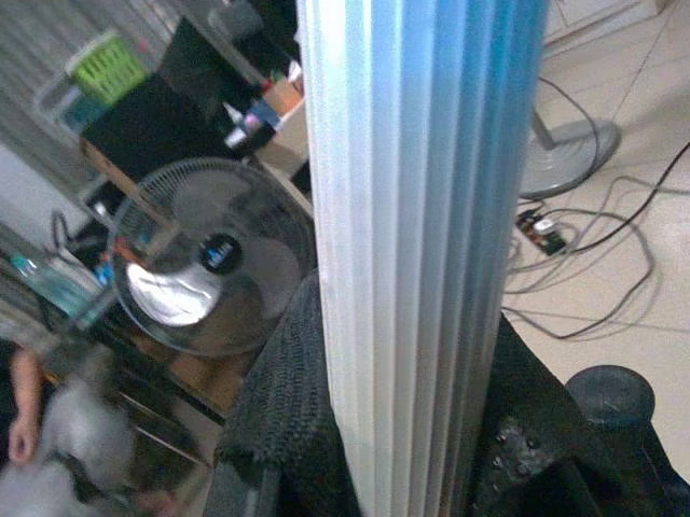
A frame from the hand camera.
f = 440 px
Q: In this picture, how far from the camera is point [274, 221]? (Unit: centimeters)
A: 102.8 centimeters
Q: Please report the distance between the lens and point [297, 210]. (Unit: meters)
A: 1.078 meters
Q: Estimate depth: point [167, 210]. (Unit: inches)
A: 39.0 inches
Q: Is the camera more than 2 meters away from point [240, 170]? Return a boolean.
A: false
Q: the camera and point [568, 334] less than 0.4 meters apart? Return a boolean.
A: false
